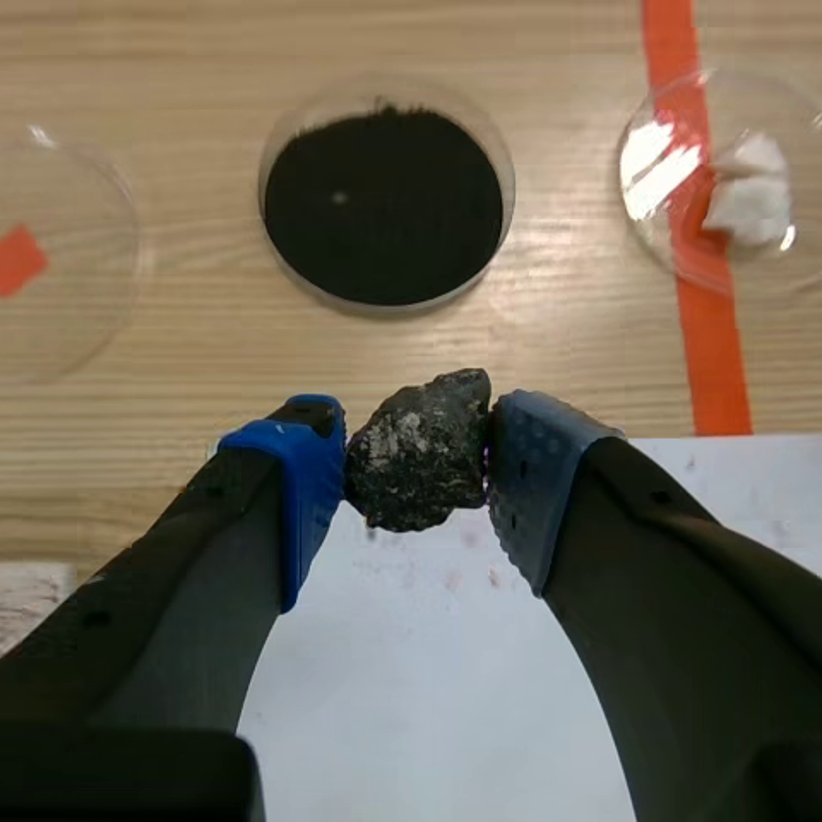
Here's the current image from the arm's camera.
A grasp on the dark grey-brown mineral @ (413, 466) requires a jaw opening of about 27 mm.
